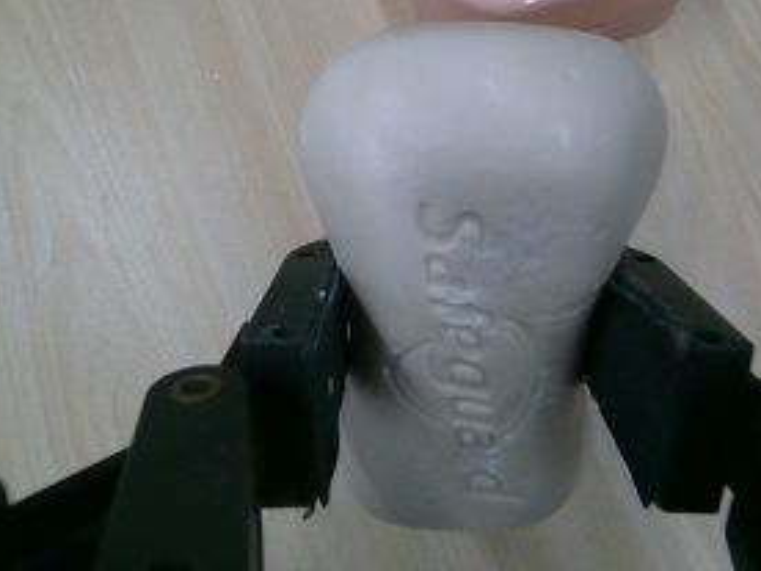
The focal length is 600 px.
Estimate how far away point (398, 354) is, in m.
0.086
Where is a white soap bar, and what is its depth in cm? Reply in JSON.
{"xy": [483, 125], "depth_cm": 7.4}
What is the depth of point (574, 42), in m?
0.079
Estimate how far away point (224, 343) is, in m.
0.172
